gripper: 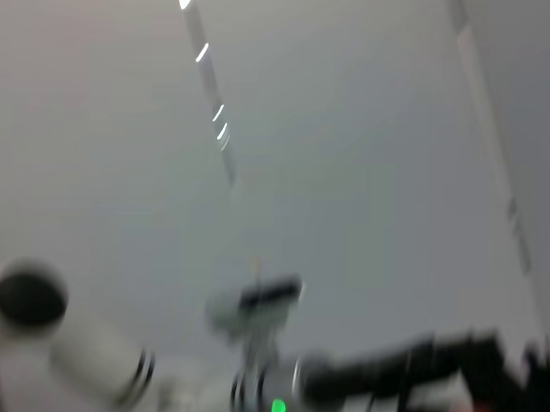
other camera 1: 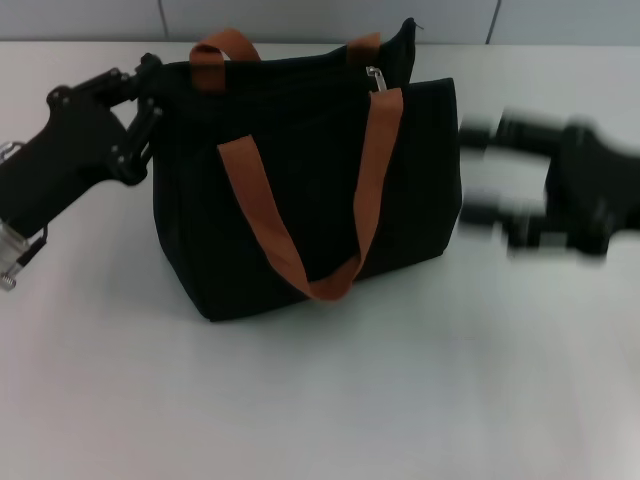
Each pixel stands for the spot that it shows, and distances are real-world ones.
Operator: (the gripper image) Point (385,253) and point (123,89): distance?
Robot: approximately 0.453 m
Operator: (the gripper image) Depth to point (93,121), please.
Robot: approximately 0.827 m
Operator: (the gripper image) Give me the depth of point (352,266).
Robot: approximately 0.872 m
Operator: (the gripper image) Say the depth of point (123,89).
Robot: approximately 0.833 m
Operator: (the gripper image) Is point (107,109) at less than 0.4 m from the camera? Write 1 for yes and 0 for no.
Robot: 0
